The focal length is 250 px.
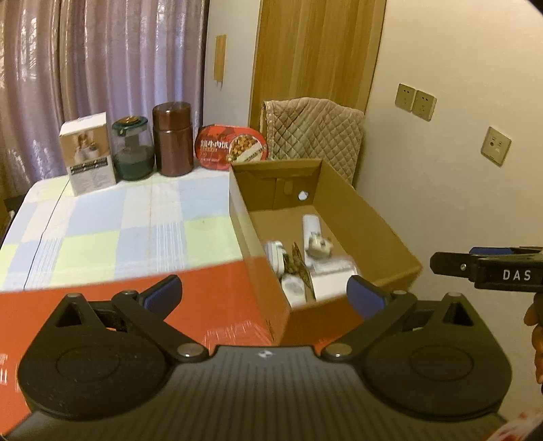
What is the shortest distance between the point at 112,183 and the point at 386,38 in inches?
42.04

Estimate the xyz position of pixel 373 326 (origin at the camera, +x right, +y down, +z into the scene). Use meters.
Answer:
(0.034, 0.035, 0.069)

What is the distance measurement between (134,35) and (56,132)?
746mm

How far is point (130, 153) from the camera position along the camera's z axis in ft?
1.927

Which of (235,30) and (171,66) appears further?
(171,66)

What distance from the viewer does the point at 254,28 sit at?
2.030 ft

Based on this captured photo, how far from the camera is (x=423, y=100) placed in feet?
2.204

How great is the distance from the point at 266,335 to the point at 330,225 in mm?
295

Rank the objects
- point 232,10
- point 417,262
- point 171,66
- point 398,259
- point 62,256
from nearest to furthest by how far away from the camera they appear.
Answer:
point 417,262 < point 398,259 < point 62,256 < point 232,10 < point 171,66

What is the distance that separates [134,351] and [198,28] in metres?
1.559

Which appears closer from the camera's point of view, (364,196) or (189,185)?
(189,185)

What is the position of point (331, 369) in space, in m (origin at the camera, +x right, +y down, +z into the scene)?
(0.016, 0.037, 0.052)

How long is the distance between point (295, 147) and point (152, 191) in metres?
0.475

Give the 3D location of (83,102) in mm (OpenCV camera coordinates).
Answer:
(-1044, -653, 1076)

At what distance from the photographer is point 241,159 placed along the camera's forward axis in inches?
27.58

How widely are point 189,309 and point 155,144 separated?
0.461m

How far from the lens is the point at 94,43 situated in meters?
0.905

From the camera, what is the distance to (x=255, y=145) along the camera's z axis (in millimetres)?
683

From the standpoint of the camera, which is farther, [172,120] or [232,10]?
[232,10]

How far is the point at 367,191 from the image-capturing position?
1.035m

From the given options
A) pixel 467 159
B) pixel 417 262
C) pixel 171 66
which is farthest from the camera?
pixel 171 66

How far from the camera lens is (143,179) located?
64.7cm

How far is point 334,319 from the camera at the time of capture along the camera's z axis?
11.85 inches
